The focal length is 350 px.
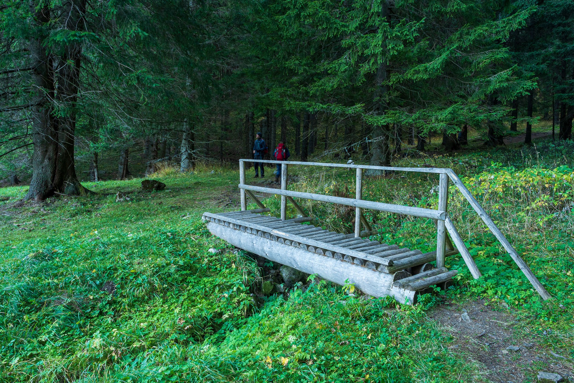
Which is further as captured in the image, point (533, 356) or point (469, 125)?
point (469, 125)

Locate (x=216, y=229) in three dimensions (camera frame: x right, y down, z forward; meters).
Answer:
(-1.42, 0.78, 7.18)

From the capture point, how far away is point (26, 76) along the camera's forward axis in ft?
30.0

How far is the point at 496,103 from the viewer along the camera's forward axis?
57.6 ft

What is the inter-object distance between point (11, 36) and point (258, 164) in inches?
337

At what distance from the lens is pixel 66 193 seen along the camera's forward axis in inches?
433

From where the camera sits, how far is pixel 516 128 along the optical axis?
26.2 meters

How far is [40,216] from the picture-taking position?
9.41m

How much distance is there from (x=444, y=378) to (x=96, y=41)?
9.56 meters

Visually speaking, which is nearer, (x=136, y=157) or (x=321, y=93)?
(x=321, y=93)

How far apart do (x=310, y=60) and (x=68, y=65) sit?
6989 mm

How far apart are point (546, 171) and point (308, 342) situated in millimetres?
4882

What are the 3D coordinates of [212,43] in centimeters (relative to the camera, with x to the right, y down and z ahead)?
(-311, -615, 1473)

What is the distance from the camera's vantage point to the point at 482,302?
413 cm

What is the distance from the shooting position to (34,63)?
9961mm

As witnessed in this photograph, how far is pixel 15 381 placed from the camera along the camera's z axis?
3803 mm

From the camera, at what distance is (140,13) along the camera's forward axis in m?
8.88

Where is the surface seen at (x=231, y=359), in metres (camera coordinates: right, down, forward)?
(-0.56, 1.69, 3.59)

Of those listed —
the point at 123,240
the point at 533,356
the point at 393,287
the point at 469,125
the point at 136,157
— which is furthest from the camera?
the point at 136,157

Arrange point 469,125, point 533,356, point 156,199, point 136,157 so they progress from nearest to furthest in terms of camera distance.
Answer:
point 533,356 → point 469,125 → point 156,199 → point 136,157

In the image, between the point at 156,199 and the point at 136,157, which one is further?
the point at 136,157

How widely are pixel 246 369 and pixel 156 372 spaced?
0.86 meters

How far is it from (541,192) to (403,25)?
18.4 ft
